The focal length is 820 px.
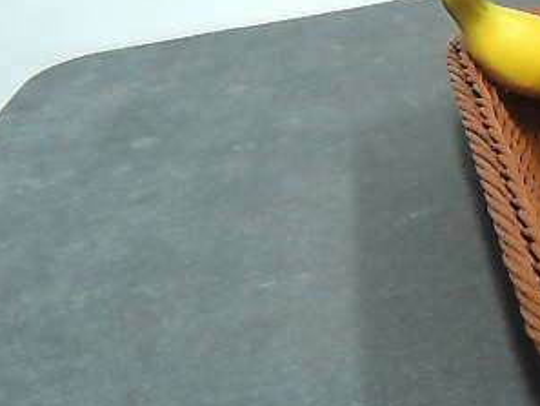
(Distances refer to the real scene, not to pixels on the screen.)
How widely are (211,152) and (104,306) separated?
6.13 inches

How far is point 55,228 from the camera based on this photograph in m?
0.48

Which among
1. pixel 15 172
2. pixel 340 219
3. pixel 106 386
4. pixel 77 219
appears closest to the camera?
pixel 106 386

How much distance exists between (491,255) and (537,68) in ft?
0.32

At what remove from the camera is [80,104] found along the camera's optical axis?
25.99 inches

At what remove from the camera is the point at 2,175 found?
566 millimetres

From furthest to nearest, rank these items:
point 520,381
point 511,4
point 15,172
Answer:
point 511,4
point 15,172
point 520,381

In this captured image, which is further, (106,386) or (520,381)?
(106,386)

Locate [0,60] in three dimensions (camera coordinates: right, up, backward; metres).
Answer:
(-0.227, 0.121, -0.766)

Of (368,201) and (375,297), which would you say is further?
(368,201)

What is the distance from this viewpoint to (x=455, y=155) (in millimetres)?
449

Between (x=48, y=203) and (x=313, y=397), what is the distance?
0.26 metres

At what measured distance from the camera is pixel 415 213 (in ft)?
1.33

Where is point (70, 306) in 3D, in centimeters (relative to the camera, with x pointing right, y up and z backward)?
(-9.3, -4.9, -40.8)

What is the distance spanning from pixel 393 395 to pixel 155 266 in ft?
0.54

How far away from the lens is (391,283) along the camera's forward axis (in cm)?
36.1

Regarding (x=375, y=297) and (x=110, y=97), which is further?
(x=110, y=97)

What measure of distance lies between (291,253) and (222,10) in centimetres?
39.1

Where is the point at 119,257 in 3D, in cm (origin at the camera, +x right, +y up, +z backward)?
(-7.6, -2.8, -43.8)

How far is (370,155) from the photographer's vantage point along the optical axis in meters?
0.47

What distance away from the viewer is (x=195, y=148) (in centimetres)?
53.6

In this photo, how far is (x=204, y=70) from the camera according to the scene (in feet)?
2.19

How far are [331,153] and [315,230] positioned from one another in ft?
0.28
